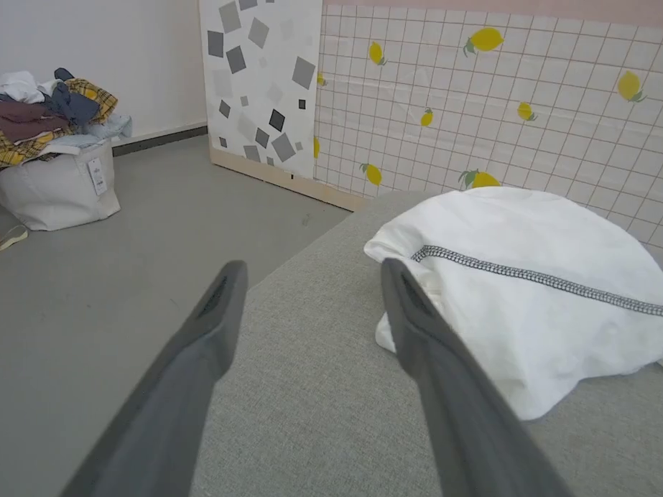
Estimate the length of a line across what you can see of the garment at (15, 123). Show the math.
Actual size ≈ 11.2 cm
Edge pixels: (13, 142), (19, 102)
Apparent size = √((19 - 13)² + (142 - 102)²) = 40 px
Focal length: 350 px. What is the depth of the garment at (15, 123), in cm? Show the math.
Depth = focal length × actual size / apparent size = 350 × 11.2 / 40 = 98.0 cm
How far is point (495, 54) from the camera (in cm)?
84.6
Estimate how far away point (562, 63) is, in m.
0.78
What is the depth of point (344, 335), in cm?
29.6
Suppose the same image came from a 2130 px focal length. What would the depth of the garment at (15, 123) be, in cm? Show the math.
Depth = focal length × actual size / apparent size = 2130 × 11.2 / 40 = 596.4 cm
